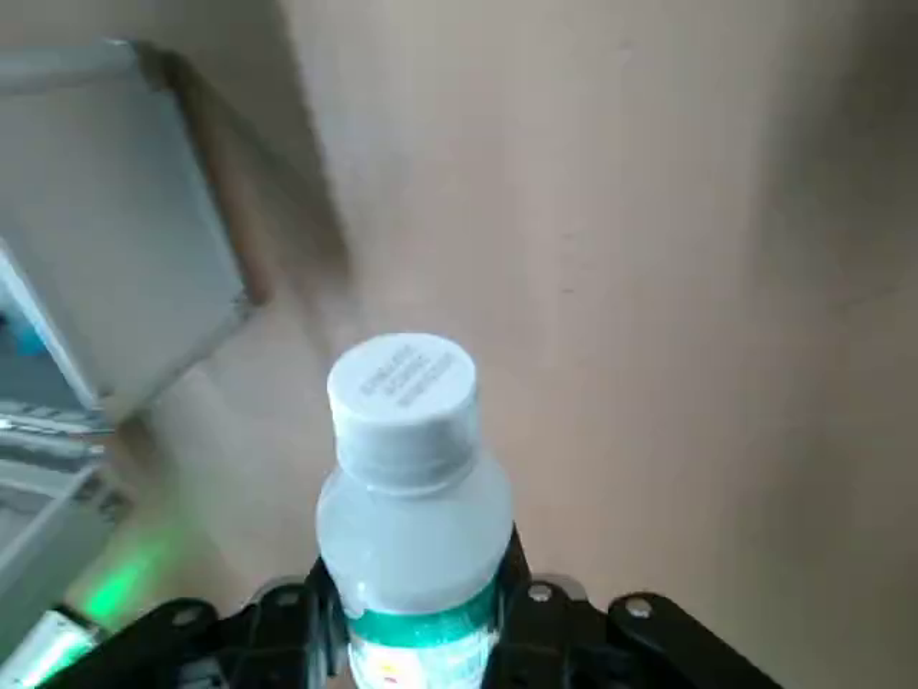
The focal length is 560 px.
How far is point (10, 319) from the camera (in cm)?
33.6
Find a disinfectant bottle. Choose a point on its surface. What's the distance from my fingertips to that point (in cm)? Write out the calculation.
Where the fingertips would meet: pixel (430, 541), depth ≈ 15.6 cm
Disinfectant bottle: pixel (416, 510), depth ≈ 10.5 cm
Ahead = object depth - fingertip depth = 10.5 - 15.6 = -5.1 cm
Right of the fingertips ≈ 0.0 cm
Down from the fingertips ≈ -2.4 cm
Straight-line distance = √(ahead² + right² + down²) = √((-5.1)² + 0.0² + (-2.4)²) = 5.6 cm
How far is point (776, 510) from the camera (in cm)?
30.5
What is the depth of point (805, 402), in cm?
26.6
